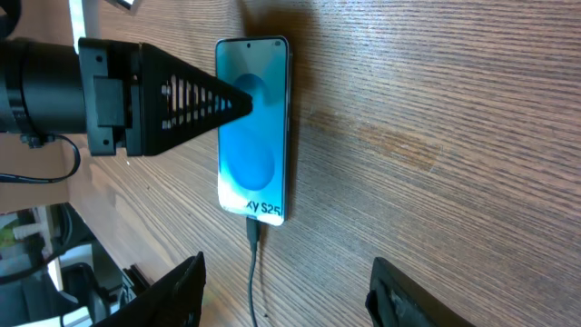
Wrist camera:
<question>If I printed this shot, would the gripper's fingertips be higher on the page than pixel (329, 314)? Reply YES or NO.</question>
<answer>YES.</answer>
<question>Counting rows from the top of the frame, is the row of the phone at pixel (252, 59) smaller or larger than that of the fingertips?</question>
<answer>Smaller.</answer>
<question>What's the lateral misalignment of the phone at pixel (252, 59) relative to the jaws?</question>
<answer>Left: 2.7cm.</answer>
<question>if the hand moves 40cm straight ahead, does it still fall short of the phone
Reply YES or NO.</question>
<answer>NO.</answer>
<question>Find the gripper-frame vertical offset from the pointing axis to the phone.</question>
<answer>Up: 5.0cm.</answer>
